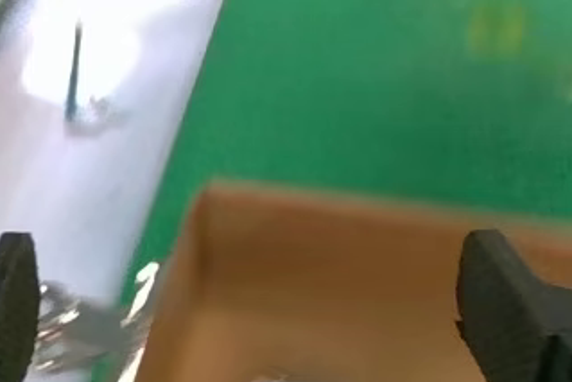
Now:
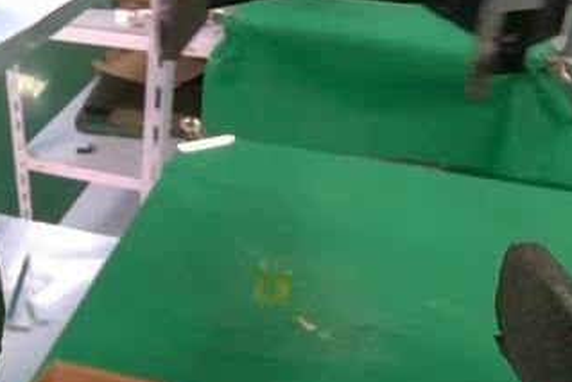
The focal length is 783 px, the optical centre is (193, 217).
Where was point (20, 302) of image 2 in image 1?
[82, 91]
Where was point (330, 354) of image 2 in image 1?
out of view
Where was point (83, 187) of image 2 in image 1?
out of view
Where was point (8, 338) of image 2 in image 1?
[75, 144]
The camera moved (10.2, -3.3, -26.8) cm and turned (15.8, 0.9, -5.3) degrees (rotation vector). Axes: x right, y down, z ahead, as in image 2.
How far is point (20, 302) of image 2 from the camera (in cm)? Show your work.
In image 1: (82, 91)
Lens distortion: small
Without the rotation = (82, 91) rotated by (-15.8, -0.9, 5.3) degrees = (72, 298)
Shift in x = 72 − 20 = 52 px
Pixels from centre = 72 − 193 = -121 px
Depth = (focal length × move right − pixels from centre × move ahead) ÷ shift = (783 × 10.2 − (-121) × (-26.8)) ÷ 52 = (7986.6 − 3242.8) ÷ 52 = 4743.8 ÷ 52 = 91.2 cm
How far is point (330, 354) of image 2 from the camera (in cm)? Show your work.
In image 1: out of view, so can't triangulate
Depth ≈ 68.3 cm
